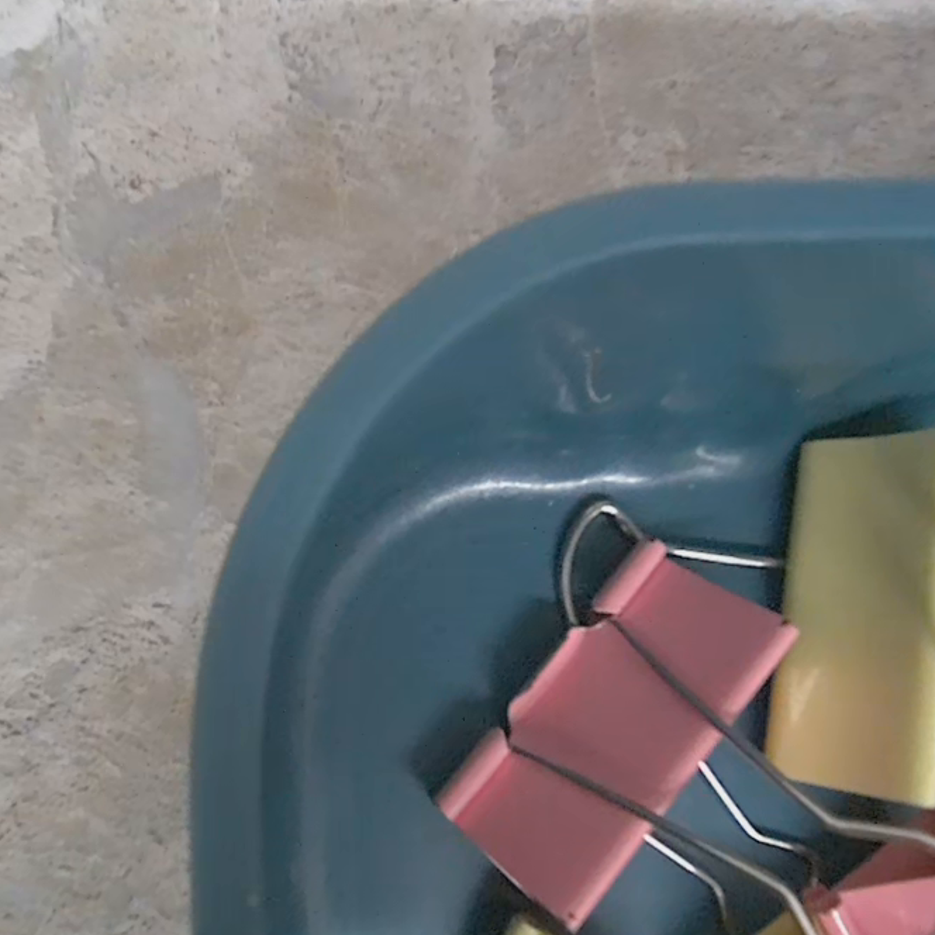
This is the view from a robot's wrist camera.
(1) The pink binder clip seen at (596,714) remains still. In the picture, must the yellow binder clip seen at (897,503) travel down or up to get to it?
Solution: down
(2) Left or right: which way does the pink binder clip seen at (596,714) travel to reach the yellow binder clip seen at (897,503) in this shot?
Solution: right
